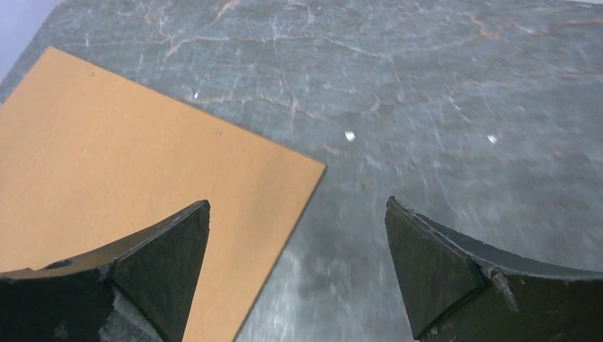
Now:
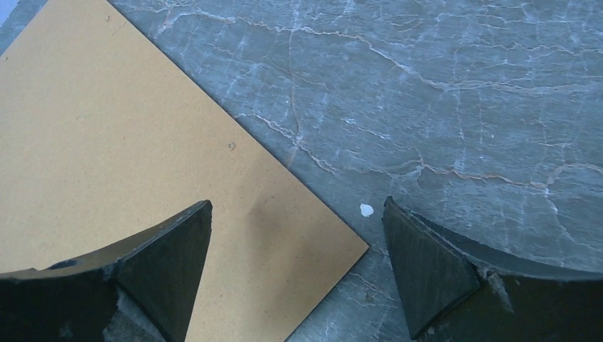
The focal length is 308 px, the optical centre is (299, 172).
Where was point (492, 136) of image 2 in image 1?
[416, 77]
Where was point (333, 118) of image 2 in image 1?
[315, 87]
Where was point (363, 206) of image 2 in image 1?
[347, 134]
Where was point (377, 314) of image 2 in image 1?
[371, 194]
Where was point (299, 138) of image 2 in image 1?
[294, 104]
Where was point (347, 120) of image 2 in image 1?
[325, 86]
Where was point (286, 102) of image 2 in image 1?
[280, 84]
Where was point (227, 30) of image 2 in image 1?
[224, 46]
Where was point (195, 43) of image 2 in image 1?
[199, 59]
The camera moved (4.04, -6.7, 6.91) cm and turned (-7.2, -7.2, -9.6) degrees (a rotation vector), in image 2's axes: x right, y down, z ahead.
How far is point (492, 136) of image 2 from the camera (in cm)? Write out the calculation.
Same point in image 1: (416, 77)
Lens distortion: small
Corrected for the turn = (416, 77) rotated by (7.2, 7.2, 9.6) degrees = (489, 52)
Disparity in y = 52 − 136 = -84 px
Pixels from centre = 52 − 172 = -120 px
Depth = (focal length × move down − pixels from centre × move ahead) ÷ disparity = (308 × (-6.7) − (-120) × 6.91) ÷ (-84) = (-2063.6 − (-829.2)) ÷ (-84) = -1234.4 ÷ (-84) = 14.7 cm
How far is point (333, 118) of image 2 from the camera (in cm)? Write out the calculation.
Same point in image 1: (315, 87)
Lens distortion: small
Corrected for the turn = (315, 87) rotated by (7.2, 7.2, 9.6) degrees = (374, 49)
Disparity in y = 49 − 118 = -69 px
Pixels from centre = 49 − 172 = -123 px
Depth = (focal length × move down − pixels from centre × move ahead) ÷ disparity = (308 × (-6.7) − (-123) × 6.91) ÷ (-69) = (-2063.6 − (-849.93)) ÷ (-69) = -1213.67 ÷ (-69) = 17.6 cm
